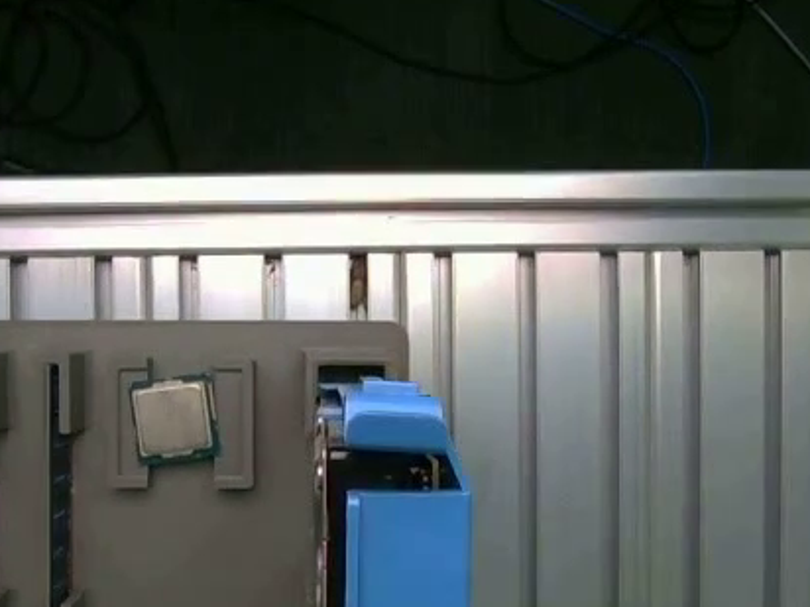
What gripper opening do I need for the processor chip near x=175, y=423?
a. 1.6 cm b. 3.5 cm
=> b
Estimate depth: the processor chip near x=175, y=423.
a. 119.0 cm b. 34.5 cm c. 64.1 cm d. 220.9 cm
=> b
